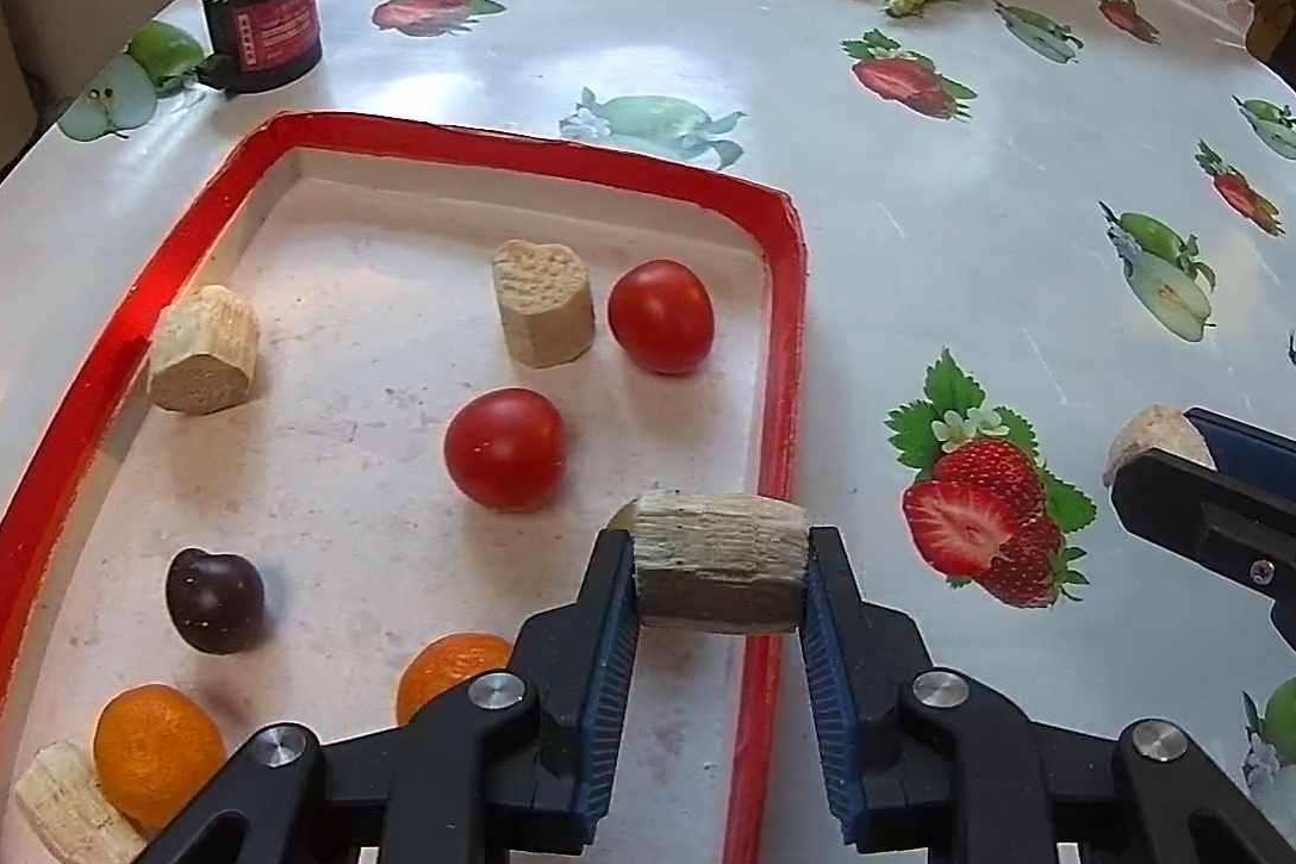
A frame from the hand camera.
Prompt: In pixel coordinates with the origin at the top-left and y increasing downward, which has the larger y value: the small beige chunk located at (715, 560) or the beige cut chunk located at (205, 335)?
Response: the small beige chunk

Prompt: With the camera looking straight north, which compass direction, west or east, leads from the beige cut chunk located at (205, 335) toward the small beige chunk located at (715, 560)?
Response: east

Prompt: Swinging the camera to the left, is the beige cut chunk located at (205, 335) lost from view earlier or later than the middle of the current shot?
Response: later

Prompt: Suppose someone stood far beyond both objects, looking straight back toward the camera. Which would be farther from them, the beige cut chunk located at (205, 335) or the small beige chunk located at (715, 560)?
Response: the small beige chunk

